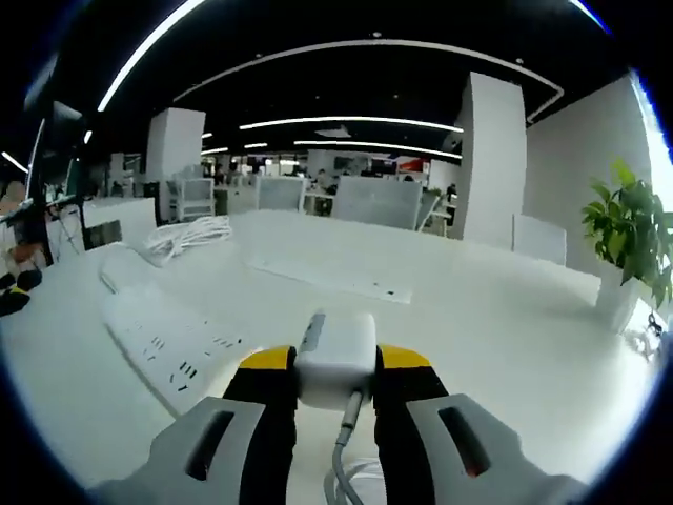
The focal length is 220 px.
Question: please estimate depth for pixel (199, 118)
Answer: 350 centimeters.

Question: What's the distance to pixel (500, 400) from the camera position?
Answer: 13 centimeters.

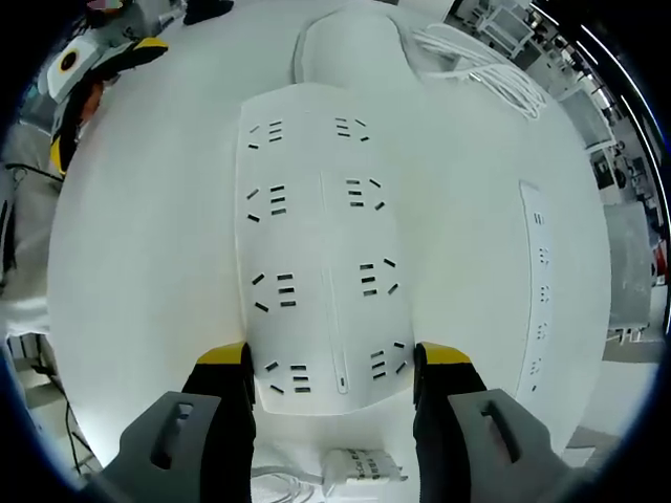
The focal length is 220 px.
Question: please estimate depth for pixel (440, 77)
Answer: 19 centimeters.

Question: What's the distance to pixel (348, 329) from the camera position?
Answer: 10 centimeters.

